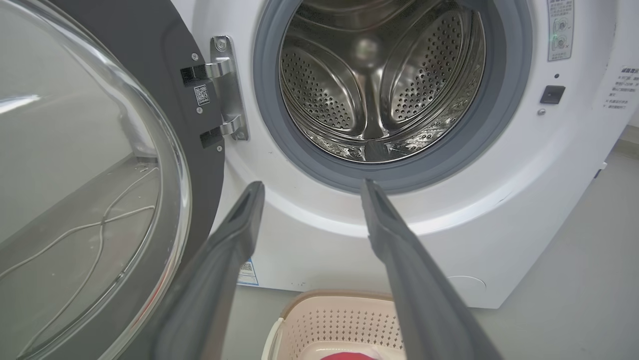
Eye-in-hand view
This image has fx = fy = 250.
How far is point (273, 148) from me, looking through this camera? 38.5 cm
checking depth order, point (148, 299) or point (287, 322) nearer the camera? point (148, 299)
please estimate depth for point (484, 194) 37.8 cm
